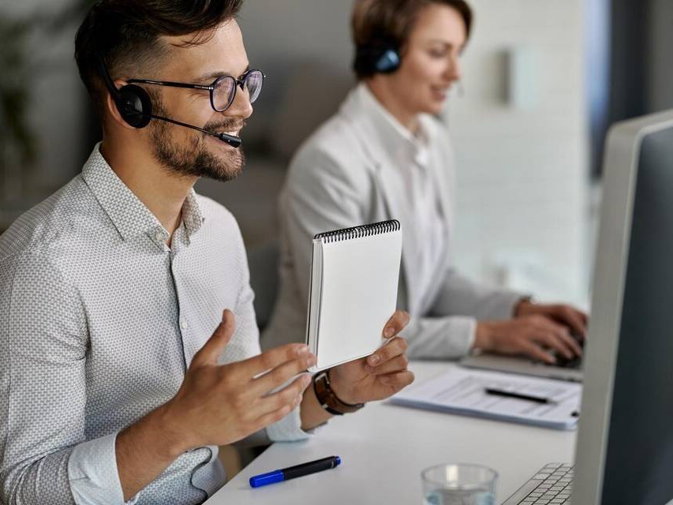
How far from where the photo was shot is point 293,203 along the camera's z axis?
7.51ft

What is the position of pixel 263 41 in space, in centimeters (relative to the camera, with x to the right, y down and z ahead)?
(-20, -57, 255)

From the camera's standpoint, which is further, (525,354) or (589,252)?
(589,252)

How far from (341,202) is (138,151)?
91 cm

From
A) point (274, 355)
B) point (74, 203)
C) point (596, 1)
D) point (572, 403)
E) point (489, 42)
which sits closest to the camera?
point (274, 355)

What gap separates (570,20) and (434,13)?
129 centimetres

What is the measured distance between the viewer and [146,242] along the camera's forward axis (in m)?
1.39

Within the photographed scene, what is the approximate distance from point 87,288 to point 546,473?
2.32ft

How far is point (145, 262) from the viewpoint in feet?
4.55

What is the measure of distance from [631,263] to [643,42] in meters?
3.86

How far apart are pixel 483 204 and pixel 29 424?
2.66 meters

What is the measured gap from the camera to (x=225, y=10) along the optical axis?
54.1 inches

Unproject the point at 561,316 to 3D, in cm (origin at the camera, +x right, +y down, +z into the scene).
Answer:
(53, 15, 223)

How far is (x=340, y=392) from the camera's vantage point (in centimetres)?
152

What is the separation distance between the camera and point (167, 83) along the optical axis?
1.35m

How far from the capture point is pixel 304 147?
2.35 metres

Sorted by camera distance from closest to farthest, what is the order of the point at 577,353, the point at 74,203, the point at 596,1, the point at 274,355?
the point at 274,355 → the point at 74,203 → the point at 577,353 → the point at 596,1

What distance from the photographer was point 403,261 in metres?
2.39

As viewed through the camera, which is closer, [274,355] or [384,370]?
[274,355]

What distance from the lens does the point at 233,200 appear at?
246cm

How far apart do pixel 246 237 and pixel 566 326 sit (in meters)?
0.87

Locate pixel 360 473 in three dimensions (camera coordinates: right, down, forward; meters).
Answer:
(0.04, 0.33, 1.40)

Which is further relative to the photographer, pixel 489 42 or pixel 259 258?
pixel 489 42
